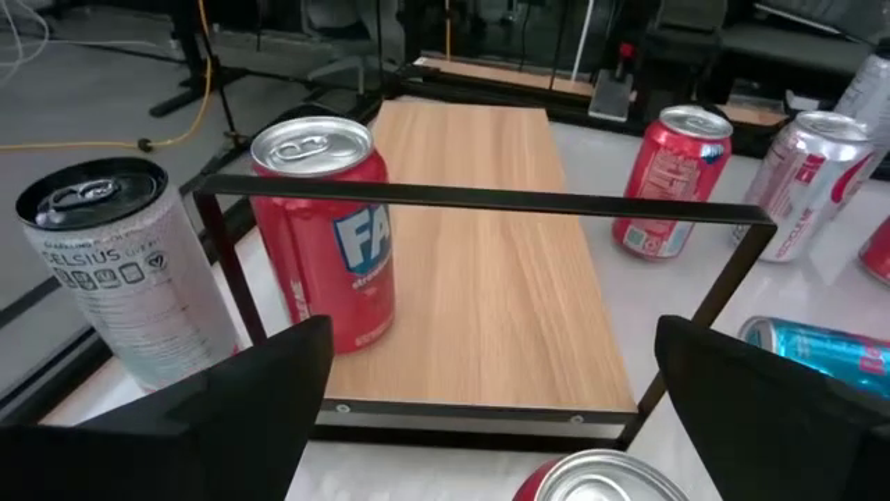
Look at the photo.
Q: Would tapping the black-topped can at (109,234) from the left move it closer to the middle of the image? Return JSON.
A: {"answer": "yes"}
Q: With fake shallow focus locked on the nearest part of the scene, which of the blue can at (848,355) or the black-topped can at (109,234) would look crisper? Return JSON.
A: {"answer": "the black-topped can"}
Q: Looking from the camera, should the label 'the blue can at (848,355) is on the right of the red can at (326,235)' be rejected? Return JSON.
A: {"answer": "no"}
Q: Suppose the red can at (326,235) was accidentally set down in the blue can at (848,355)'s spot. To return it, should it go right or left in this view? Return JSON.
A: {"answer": "left"}
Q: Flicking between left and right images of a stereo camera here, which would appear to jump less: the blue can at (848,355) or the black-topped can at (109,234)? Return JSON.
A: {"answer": "the blue can"}
